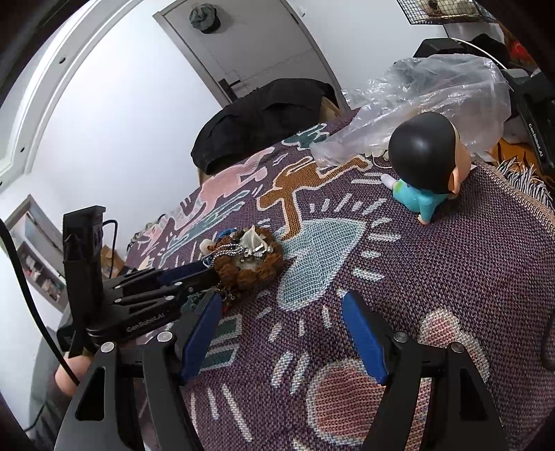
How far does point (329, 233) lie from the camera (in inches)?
8.18

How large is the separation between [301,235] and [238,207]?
0.566 ft

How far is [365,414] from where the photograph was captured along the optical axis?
0.086 metres

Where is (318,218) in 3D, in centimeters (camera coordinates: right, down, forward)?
(4.1, -2.3, 23.3)

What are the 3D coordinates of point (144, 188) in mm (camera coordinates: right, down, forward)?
(-1290, -475, 1680)

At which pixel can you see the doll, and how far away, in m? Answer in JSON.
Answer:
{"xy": [425, 170], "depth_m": 0.113}

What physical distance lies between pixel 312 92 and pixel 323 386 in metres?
0.676

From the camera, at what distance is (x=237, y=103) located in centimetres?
61.9

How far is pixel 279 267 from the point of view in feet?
0.698

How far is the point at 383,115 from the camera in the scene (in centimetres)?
16.3

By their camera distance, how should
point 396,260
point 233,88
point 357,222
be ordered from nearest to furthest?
point 396,260, point 357,222, point 233,88

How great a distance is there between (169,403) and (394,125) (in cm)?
23.9

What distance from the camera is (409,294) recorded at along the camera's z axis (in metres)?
0.123

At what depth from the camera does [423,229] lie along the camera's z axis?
151 millimetres

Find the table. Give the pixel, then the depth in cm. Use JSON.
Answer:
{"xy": [433, 277], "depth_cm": 12.0}

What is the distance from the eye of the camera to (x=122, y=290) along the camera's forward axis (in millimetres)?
169

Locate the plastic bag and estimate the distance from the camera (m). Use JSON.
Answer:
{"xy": [433, 101], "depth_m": 0.124}

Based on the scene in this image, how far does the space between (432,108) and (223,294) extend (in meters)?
0.272

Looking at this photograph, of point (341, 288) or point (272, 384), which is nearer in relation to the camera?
point (272, 384)

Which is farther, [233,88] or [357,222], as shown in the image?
[233,88]
